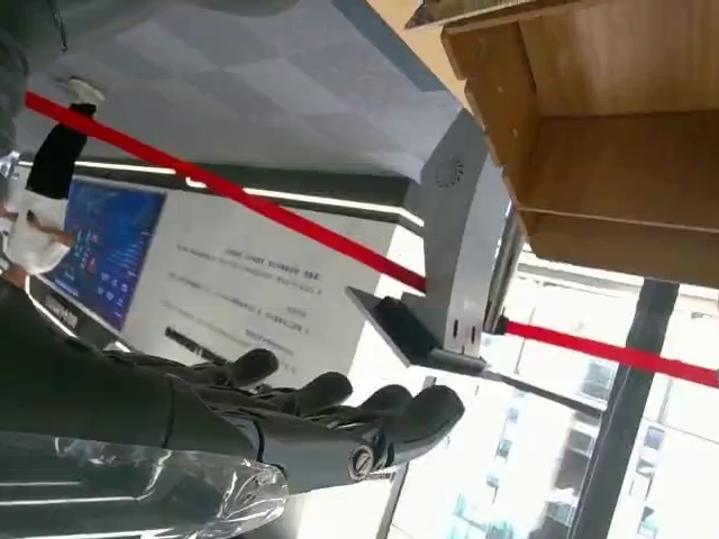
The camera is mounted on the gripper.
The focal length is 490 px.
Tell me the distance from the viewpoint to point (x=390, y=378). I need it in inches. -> 141.9 inches.
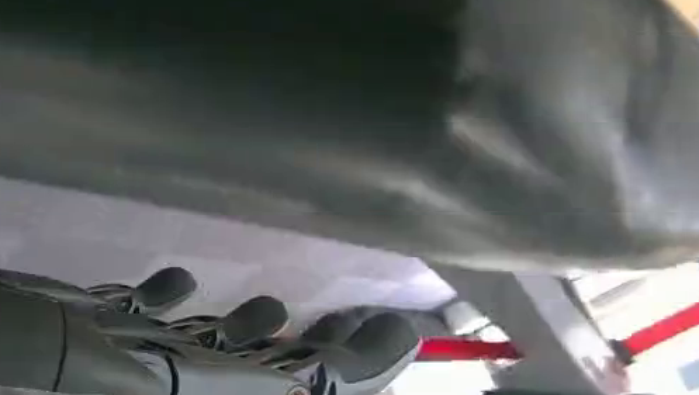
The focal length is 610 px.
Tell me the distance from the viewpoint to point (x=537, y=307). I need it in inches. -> 49.3 inches.
